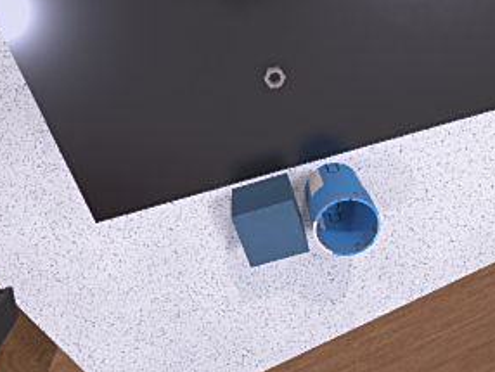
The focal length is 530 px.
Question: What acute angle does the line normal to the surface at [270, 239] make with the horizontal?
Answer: 90 deg.

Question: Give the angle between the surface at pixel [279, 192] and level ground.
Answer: 90 deg.

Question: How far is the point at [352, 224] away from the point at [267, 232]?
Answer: 6.9 centimetres.

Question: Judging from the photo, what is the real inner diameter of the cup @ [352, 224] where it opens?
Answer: 4.3 centimetres.

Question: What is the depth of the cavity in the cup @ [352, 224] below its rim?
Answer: 5.6 centimetres.

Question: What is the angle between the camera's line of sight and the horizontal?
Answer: 63 deg.

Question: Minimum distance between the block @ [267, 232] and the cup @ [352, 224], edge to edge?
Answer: 0.7 centimetres.

